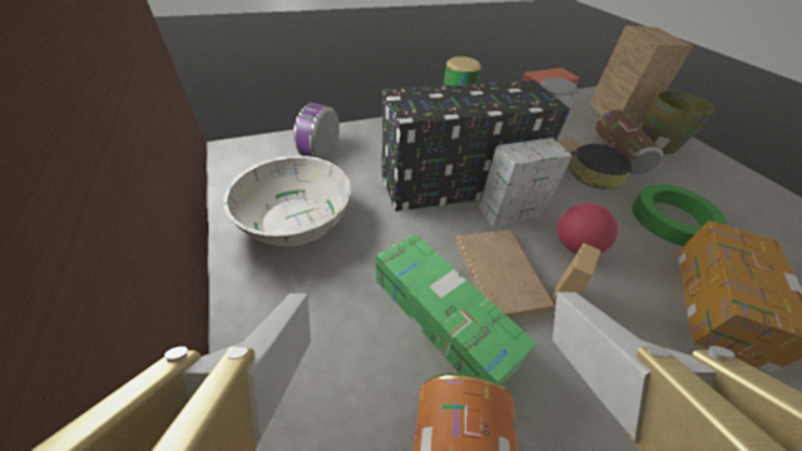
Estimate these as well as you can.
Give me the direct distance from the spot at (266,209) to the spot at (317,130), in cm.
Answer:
13.7
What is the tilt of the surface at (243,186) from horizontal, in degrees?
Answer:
71
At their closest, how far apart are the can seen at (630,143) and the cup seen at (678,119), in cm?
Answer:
2.4
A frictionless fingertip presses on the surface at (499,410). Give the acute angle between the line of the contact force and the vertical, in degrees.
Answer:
30
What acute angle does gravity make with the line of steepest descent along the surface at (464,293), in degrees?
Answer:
90
